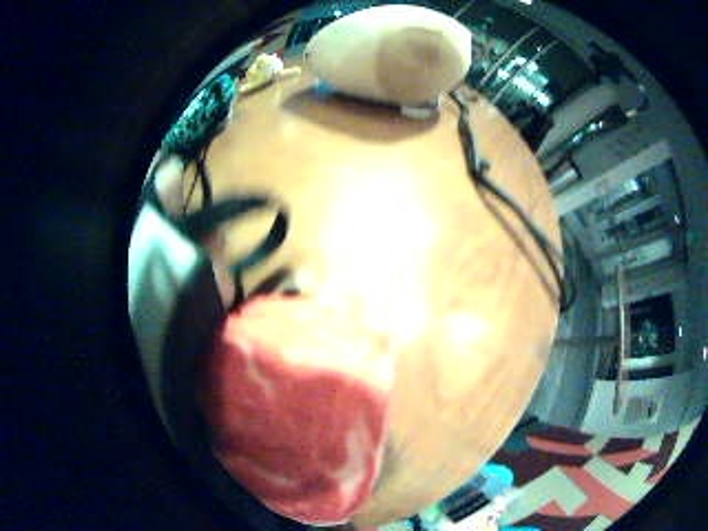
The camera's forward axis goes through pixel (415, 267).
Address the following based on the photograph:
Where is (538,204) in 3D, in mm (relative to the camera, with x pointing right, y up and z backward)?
(128, 65, -152)

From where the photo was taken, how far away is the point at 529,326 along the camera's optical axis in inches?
3.93

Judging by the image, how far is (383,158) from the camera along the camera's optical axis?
95mm

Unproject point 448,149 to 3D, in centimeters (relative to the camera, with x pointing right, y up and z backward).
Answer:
(2.6, 9.3, -12.1)

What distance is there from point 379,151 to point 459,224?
6.7 cm

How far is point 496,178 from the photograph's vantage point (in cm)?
13.2

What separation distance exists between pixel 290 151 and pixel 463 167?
0.119 meters

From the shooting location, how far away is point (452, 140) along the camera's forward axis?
12.8 cm

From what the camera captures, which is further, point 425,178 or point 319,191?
point 425,178

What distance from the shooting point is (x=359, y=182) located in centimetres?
8.4

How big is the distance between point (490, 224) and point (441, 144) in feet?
0.244

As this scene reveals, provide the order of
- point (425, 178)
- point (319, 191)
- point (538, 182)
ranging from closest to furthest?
point (319, 191), point (425, 178), point (538, 182)

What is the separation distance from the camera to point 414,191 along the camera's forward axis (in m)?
0.095

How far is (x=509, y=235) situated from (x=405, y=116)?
13.2cm

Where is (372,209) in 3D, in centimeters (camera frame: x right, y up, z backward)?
(-2.0, 2.8, -8.2)

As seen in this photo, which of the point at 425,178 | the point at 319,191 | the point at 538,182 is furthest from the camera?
the point at 538,182

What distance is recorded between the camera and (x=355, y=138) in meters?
0.093

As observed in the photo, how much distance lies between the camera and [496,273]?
0.328ft

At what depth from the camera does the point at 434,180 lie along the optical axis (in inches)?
4.10

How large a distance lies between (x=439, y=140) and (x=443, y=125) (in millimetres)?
34

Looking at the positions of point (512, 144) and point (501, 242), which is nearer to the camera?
point (501, 242)

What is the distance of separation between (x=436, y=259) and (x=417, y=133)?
4.11 inches
